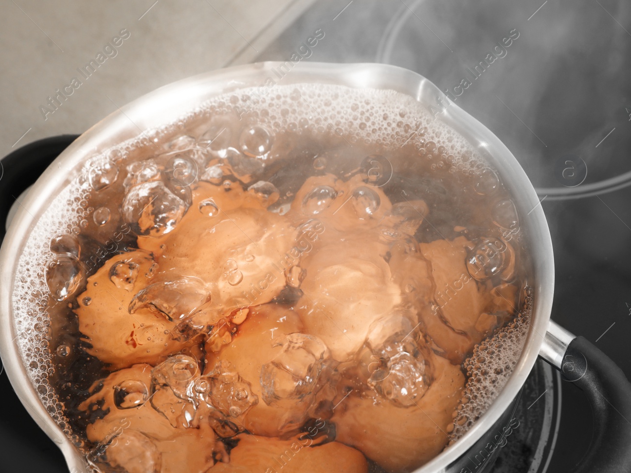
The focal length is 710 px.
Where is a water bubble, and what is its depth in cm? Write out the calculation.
Pixel: (173, 298)
Opposite edges: (130, 303), (210, 293)
Size in the image = √((210 − 130)² + (303 − 293)²) = 81 px
Actual size ≈ 2.9 cm
Depth = focal length × actual size / size in the image = 710 × 2.9 / 81 = 25.4 cm
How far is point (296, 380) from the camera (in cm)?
23.9
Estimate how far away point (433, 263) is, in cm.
26.0
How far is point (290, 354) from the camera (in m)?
0.24
